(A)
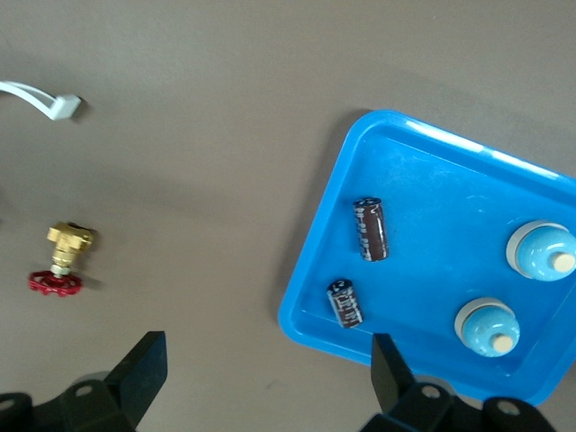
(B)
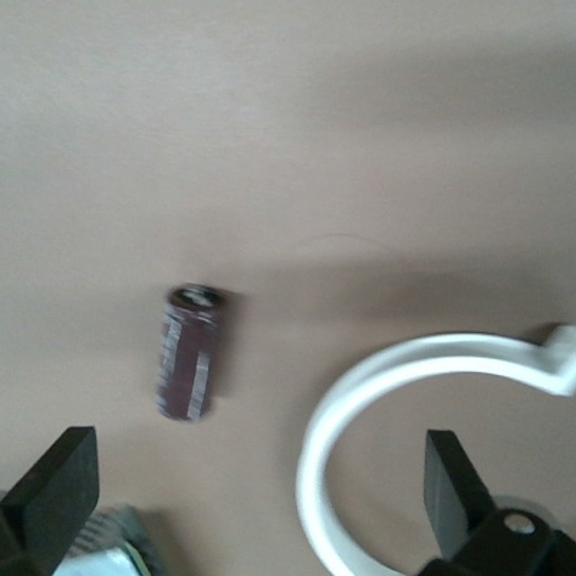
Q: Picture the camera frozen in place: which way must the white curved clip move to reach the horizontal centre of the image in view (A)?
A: right
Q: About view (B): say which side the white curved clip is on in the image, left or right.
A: right
